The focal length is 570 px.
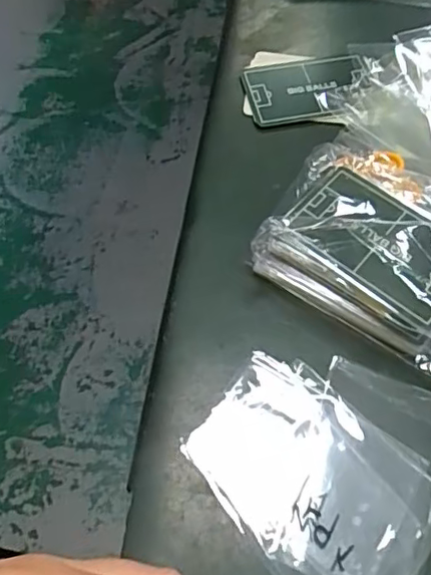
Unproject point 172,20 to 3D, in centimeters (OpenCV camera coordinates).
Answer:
(-12.5, -77.9, 162.1)

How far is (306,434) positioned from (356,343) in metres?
0.048

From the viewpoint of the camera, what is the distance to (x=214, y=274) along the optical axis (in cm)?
29.0

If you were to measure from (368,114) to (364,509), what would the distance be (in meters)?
0.224

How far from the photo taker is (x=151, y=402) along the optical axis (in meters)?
0.262

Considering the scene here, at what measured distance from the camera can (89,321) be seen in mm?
1124

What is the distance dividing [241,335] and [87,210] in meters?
1.045

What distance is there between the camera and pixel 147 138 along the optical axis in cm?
138.1

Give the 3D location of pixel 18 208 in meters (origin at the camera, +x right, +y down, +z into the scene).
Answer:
(-0.429, -0.176, 1.275)

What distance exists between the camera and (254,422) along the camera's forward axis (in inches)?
9.86

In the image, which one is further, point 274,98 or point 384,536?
point 274,98

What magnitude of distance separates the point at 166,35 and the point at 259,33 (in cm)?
134.6

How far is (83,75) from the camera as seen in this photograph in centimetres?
151.4

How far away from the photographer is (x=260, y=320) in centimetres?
27.9

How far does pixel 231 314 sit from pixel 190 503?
0.086 metres

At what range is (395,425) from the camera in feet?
0.814

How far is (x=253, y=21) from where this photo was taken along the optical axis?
394 millimetres

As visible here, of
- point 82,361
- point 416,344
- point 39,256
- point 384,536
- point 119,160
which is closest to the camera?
point 384,536

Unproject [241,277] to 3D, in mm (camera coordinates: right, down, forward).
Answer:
(13, -5, 288)

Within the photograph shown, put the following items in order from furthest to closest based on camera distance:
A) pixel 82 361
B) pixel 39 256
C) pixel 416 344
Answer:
pixel 39 256 → pixel 82 361 → pixel 416 344

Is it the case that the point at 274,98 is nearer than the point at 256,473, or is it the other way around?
the point at 256,473

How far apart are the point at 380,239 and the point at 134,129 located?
1219 millimetres

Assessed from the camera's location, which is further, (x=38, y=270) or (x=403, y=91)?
(x=38, y=270)
